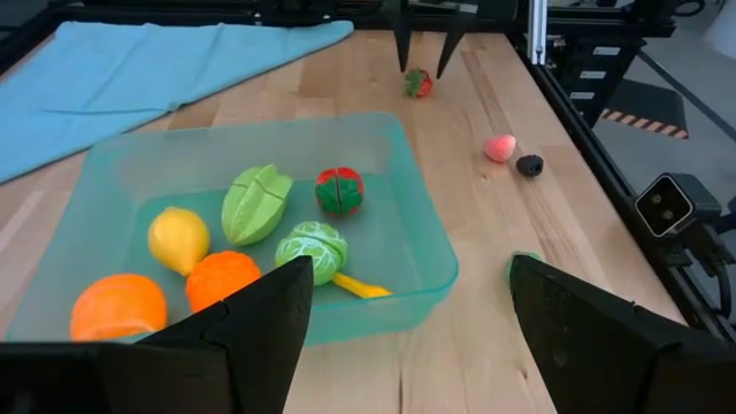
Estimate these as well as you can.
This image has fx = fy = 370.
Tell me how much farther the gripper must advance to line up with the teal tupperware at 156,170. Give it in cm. 23.2
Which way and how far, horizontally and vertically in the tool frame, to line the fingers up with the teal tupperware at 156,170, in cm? 20.6 left; 2.5 down
